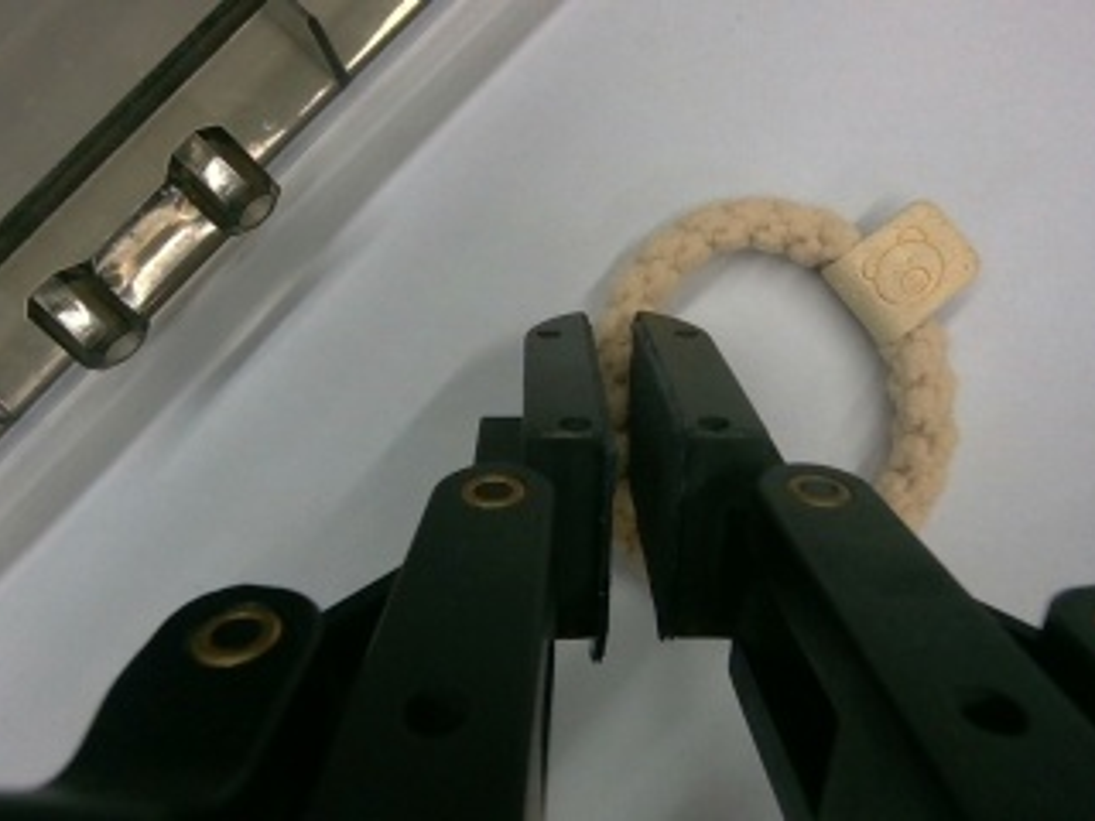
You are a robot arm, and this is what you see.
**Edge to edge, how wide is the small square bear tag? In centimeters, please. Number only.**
1.8

